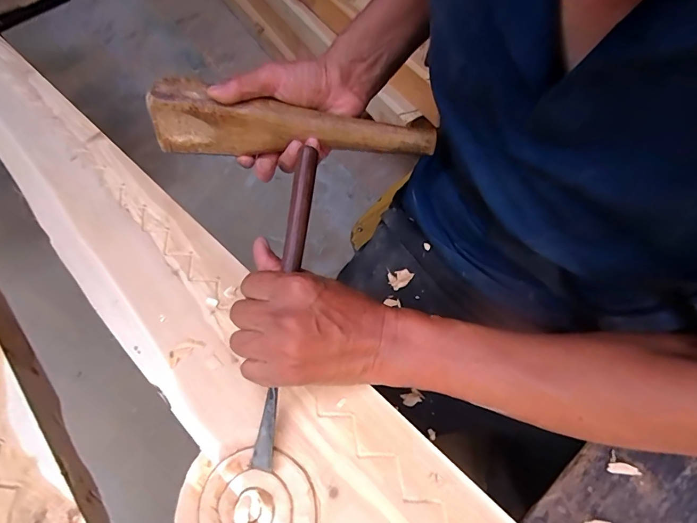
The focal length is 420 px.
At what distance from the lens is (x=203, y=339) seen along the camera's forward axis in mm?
382

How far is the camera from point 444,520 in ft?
0.995

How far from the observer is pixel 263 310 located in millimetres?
311

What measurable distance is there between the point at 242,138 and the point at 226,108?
0.033 metres

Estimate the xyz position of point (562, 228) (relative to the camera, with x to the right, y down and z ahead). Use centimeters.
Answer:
(16.4, -2.6, 32.3)

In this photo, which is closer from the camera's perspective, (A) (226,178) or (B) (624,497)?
(B) (624,497)

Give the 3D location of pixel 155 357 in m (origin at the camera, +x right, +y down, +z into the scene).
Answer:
(-0.172, 0.085, 0.373)

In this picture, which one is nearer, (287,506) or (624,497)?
(287,506)

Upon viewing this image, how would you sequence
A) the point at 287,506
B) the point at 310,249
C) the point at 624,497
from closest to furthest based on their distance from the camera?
the point at 287,506 → the point at 624,497 → the point at 310,249

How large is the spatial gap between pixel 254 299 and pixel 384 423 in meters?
0.144

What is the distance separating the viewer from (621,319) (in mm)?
402

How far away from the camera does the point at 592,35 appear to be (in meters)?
0.229

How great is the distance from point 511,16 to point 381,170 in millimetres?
991

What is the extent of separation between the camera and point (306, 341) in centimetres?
29.8

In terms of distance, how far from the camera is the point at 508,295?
0.423 metres

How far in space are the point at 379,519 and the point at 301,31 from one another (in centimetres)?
146.4

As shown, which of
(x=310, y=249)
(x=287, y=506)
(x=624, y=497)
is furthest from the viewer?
(x=310, y=249)

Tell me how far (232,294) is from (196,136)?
0.163m

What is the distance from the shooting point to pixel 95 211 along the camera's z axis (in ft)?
1.558

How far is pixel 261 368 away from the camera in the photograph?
0.316 metres

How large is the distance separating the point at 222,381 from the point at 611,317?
1.195 feet

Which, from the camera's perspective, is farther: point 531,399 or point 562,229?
point 562,229

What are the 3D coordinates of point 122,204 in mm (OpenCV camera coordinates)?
(-252, -64, 466)
